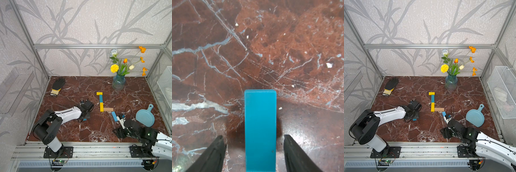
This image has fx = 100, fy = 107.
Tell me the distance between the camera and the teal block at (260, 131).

It's 9 centimeters away.

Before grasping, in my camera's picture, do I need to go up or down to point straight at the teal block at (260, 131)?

Go up.

